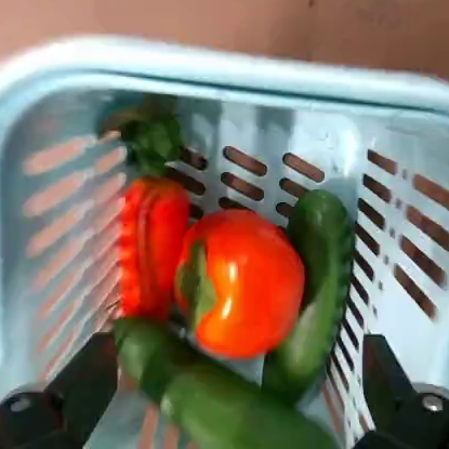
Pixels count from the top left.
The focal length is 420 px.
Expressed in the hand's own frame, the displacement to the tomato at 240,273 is 0.5 centimeters left, 0.1 centimeters up and 7.4 centimeters forward.
